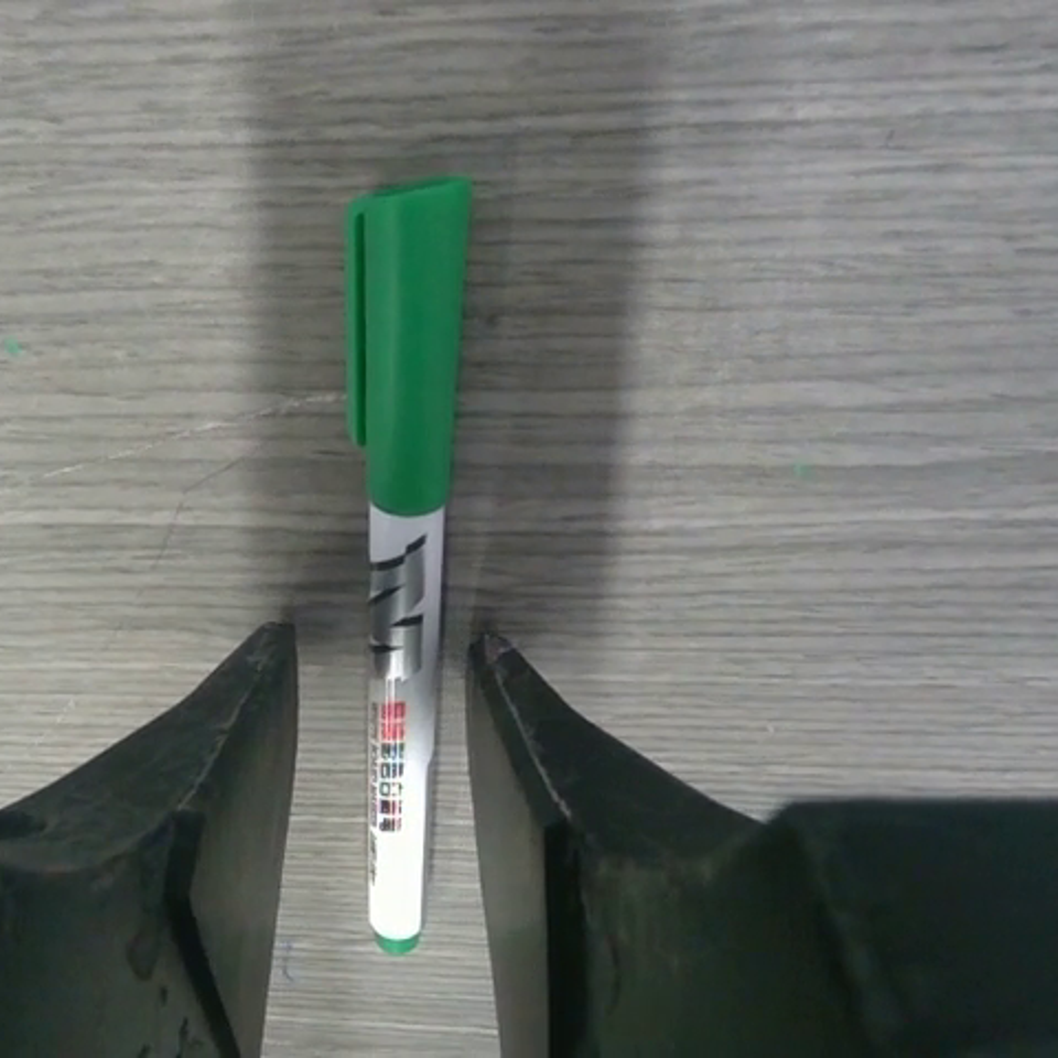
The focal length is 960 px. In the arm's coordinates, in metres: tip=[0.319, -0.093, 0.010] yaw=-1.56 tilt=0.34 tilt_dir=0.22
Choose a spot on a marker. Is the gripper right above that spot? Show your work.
Marker: pixel (406, 221)
Spot straight below the gripper: (379, 656)
Gap right in the picture ≈ 0.004 m
Gap up in the picture ≈ 0.069 m
Picture right, in the arm's axes = (cos(yaw), sin(yaw)) = (cos(-1.56), sin(-1.56)) = (0.011, -1.000)
Picture up, in the arm's axes = (-sin(yaw), cos(yaw)) = (1.000, 0.011)
Move = gap right * picture right + gap up * picture up = 0.004 * (0.011, -1.000) + 0.069 * (1.000, 0.011) = (0.069, -0.003) m
New position = tip + move = (0.319, -0.093) + (0.069, -0.003) = (0.388, -0.096) m
Length of the move = sqrt(0.069^2 + (-0.003)^2) = 0.069 m
Lined up (within 0.02 m)? 0.069 >= 0.02, so no
